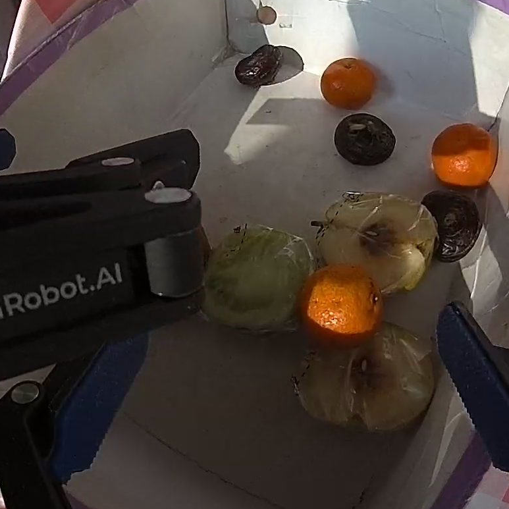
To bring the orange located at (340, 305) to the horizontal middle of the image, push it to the left.
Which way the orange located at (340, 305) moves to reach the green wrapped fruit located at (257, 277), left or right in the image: left.
